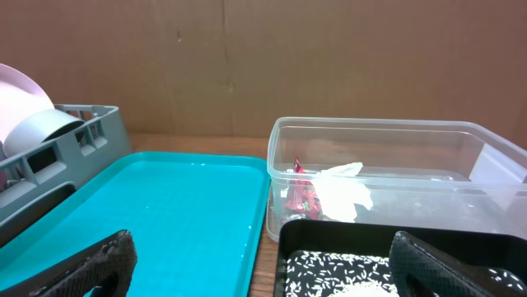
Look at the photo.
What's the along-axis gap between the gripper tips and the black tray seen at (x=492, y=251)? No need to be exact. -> Around 15 centimetres forward.
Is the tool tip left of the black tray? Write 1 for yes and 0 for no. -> 1
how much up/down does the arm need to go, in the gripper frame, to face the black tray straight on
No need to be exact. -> Go 15 centimetres down.
